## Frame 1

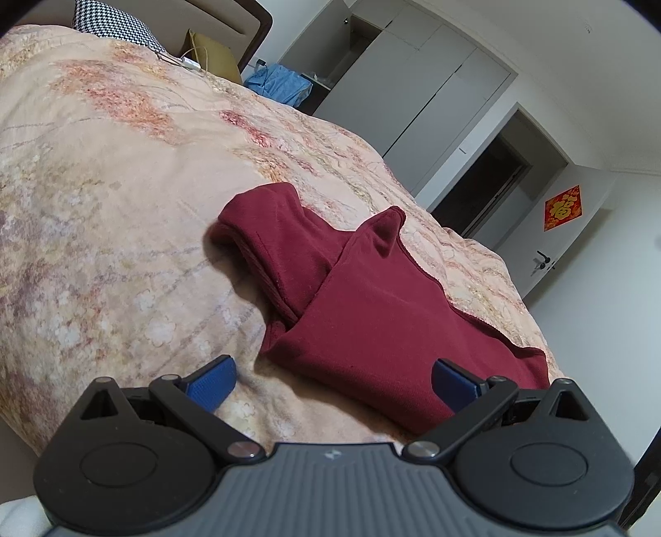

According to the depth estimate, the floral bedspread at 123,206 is 15.0 centimeters from the camera.
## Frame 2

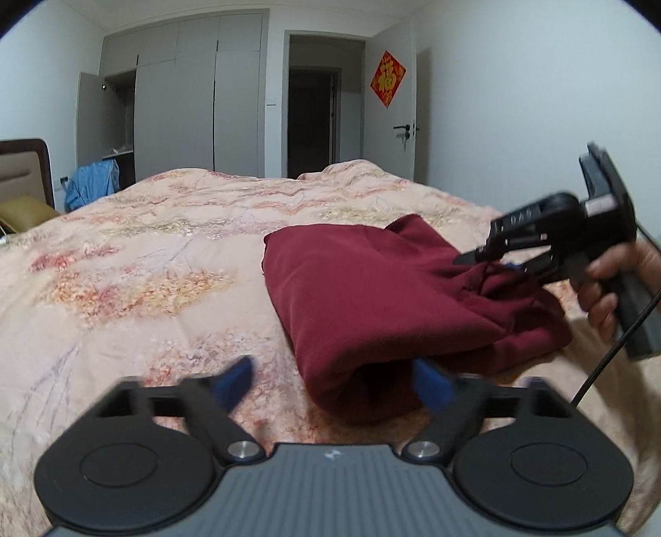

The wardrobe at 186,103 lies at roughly 226.4 centimeters from the camera.
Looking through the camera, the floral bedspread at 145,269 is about 37.0 centimeters away.
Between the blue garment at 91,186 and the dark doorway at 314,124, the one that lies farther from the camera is the dark doorway.
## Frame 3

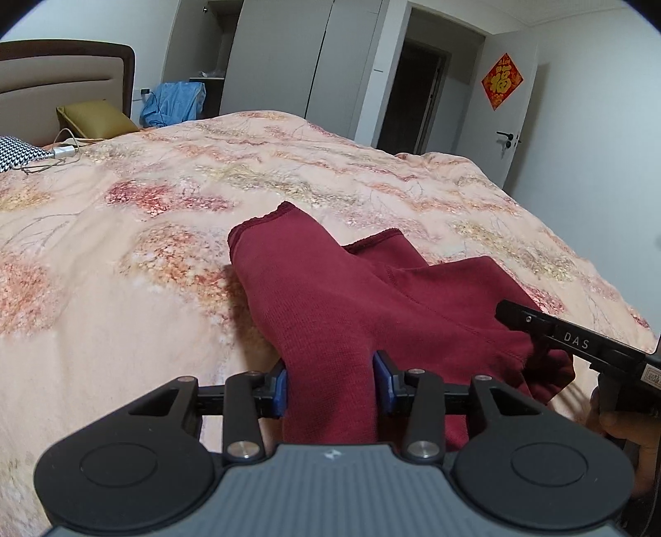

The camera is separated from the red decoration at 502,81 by 186.5 centimeters.
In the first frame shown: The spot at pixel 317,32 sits 225.0 centimeters from the camera.
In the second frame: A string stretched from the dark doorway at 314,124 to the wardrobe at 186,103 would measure 226.8 centimeters.
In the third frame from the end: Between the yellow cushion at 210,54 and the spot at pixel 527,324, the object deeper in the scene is the yellow cushion at 210,54.
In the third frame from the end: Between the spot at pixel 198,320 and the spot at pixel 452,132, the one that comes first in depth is the spot at pixel 198,320.
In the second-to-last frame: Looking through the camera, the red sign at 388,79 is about 223.3 centimeters away.
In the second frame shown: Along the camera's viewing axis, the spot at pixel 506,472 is 4.8 centimeters out.
